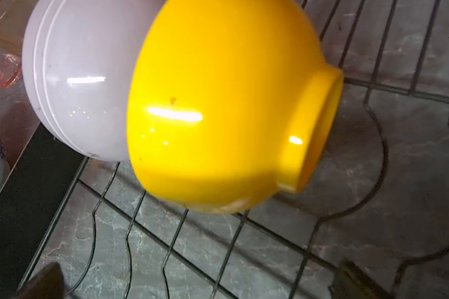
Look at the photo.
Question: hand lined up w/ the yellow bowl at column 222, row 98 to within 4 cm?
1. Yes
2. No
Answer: 2.

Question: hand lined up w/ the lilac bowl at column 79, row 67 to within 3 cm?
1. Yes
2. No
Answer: 2.

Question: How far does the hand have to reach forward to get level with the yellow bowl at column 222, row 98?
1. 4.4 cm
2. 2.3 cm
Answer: 2.

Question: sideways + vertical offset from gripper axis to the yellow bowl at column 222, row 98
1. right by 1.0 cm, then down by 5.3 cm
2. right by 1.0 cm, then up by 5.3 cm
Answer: 2.

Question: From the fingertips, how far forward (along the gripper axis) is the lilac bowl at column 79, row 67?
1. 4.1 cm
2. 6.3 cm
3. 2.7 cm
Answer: 2.

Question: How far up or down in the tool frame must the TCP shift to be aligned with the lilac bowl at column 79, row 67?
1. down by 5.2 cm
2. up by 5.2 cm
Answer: 2.

